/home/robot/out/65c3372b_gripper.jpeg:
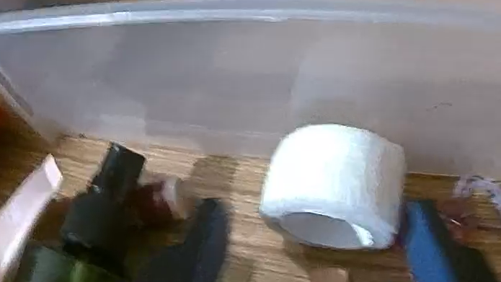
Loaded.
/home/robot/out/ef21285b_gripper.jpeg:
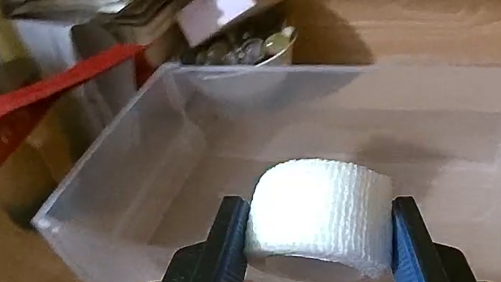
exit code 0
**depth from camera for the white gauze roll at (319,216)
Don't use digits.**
ten centimetres

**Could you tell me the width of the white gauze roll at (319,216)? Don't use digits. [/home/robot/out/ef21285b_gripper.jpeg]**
four centimetres

